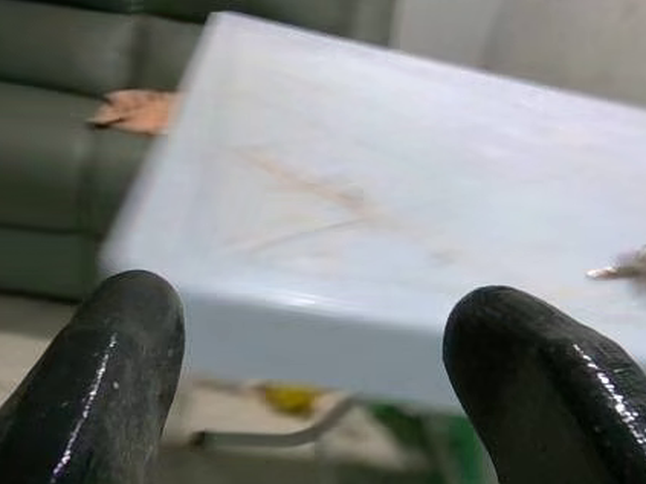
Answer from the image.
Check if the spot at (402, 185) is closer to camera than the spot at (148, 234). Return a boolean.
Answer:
false
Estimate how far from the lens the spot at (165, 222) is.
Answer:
10.8 inches from the camera.
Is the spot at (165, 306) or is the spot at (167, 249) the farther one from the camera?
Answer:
The spot at (167, 249) sits farther back.
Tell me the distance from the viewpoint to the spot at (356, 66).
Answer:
Looks like 29.8 inches.
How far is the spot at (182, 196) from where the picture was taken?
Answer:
About 12.0 inches.
